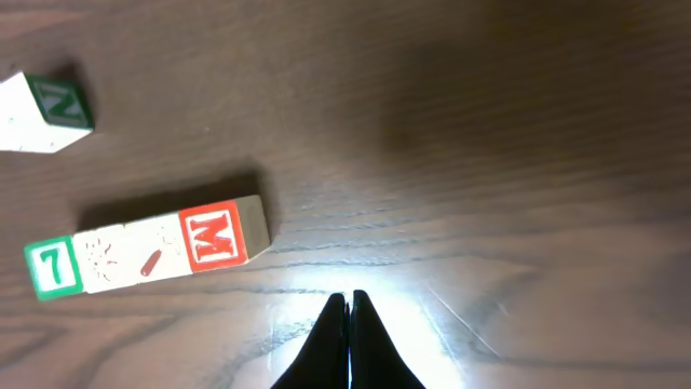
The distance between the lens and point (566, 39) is 16 centimeters.
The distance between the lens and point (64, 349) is 22 centimeters.
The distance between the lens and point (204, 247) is 16 centimeters.
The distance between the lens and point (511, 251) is 17 centimeters.
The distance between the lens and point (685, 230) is 16 centimeters.
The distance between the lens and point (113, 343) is 21 centimeters.
